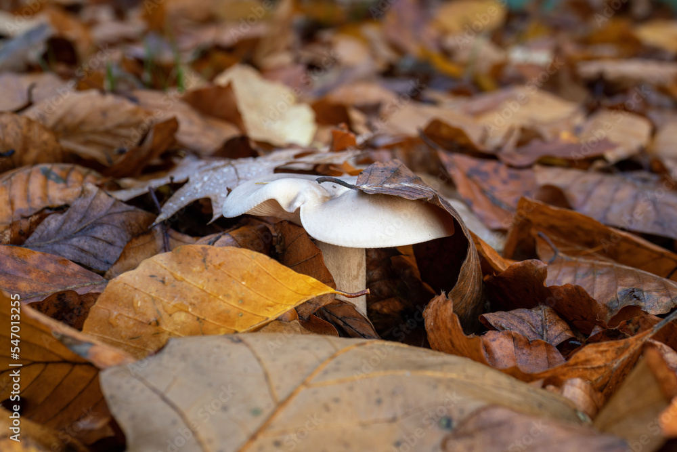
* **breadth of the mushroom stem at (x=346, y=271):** 1.1 centimeters
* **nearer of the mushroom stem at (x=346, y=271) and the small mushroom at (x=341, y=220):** the small mushroom
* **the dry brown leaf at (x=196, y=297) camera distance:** 17.0 centimeters
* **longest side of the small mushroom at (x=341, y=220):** 6.4 centimeters
